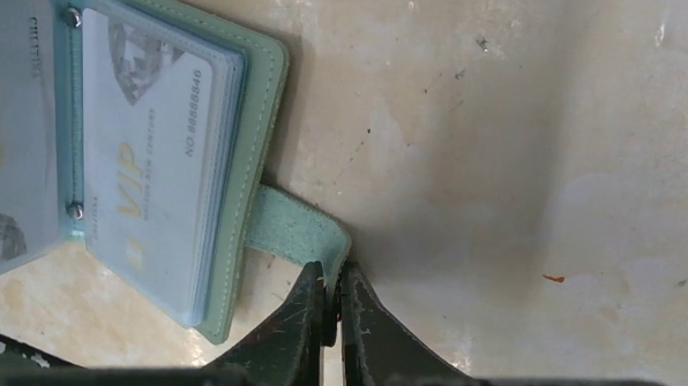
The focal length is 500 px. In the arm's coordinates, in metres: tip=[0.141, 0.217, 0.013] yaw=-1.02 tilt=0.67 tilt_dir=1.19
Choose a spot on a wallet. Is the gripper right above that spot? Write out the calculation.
Wallet: at (69, 101)
Going straight down, the gripper lands at: (342, 266)
Error right in the picture ≈ -0.091 m
Error up in the picture ≈ 0.045 m
Picture right, in the arm's axes = (cos(yaw), sin(yaw)) = (cos(-1.02), sin(-1.02)) = (0.523, -0.852)
Picture up, in the arm's axes = (-sin(yaw), cos(yaw)) = (0.852, 0.523)
Move = error right * picture right + error up * picture up = -0.091 * (0.523, -0.852) + 0.045 * (0.852, 0.523) = (-0.009, 0.101) m
Target = tip + move = (0.141, 0.217) + (-0.009, 0.101) = (0.132, 0.318) m
Distance to move = sqrt((-0.009)^2 + 0.101^2) = 0.101 m
Lined up (within 0.02 m)? 0.101 >= 0.02, so no
